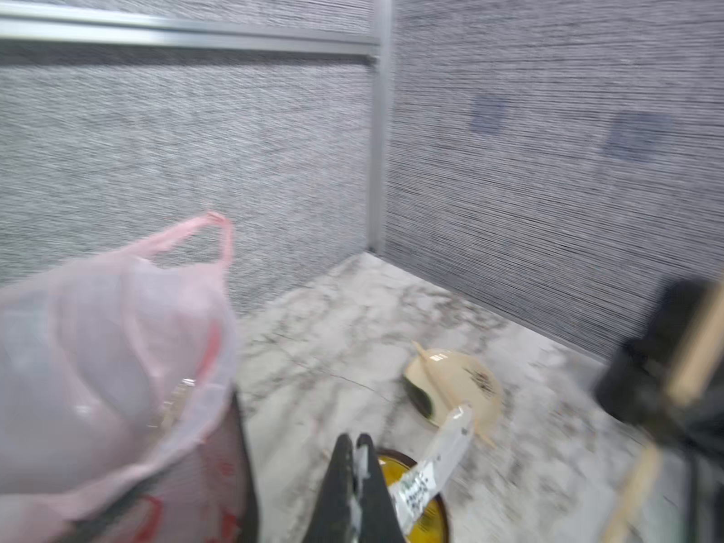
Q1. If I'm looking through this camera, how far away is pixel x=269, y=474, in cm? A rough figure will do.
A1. 38 centimeters

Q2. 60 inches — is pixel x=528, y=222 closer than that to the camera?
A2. yep

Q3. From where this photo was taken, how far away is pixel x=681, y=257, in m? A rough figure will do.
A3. 0.50 meters

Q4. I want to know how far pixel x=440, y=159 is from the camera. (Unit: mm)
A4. 718 millimeters

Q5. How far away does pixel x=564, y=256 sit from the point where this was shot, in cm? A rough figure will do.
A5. 61 centimeters

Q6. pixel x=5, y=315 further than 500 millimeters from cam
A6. nope

